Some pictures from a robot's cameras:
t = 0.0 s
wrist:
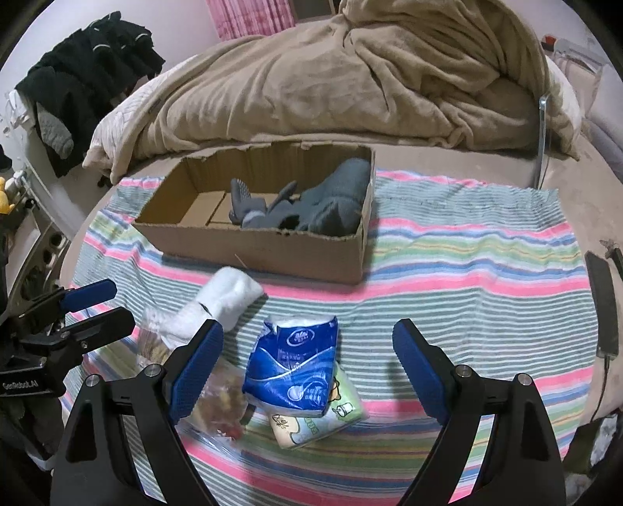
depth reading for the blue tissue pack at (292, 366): 0.14 m
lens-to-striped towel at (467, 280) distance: 0.16 m
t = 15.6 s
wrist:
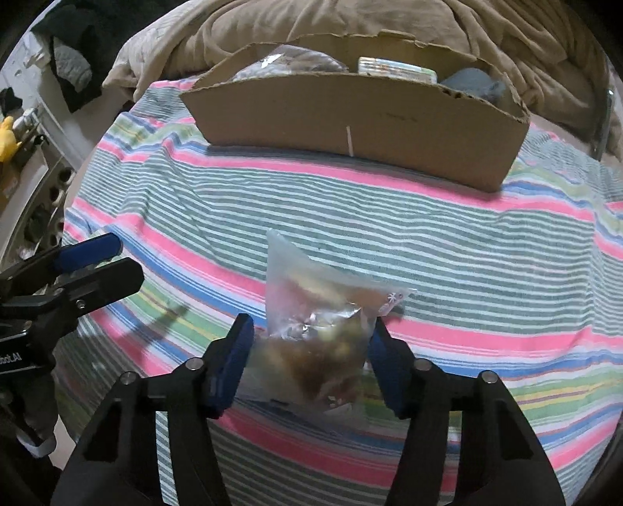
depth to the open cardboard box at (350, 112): 0.12 m
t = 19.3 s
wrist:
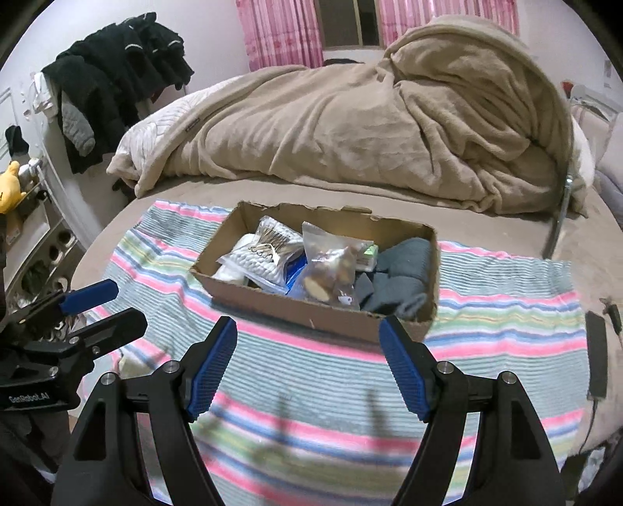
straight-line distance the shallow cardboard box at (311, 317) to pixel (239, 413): 0.13 m
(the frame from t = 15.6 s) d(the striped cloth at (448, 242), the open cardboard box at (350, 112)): 0.10 m
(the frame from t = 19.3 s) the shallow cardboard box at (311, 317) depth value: 0.22 m
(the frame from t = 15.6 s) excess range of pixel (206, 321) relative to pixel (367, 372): 0.03 m
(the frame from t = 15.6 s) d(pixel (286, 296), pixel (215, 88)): 0.15 m
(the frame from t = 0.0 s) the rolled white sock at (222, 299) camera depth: 0.18 m
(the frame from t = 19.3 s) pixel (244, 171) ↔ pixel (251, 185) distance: 0.06 m
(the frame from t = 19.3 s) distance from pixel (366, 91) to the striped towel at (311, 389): 0.56 m
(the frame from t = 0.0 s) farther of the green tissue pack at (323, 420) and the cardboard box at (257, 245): the cardboard box
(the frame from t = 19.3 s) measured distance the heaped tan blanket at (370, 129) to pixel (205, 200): 0.39 m
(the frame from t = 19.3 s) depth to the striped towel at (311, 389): 0.20 m
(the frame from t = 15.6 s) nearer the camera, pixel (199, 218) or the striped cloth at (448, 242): the striped cloth at (448, 242)
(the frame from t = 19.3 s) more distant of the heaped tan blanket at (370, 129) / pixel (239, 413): the heaped tan blanket at (370, 129)
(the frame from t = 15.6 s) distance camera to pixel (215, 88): 0.13 m
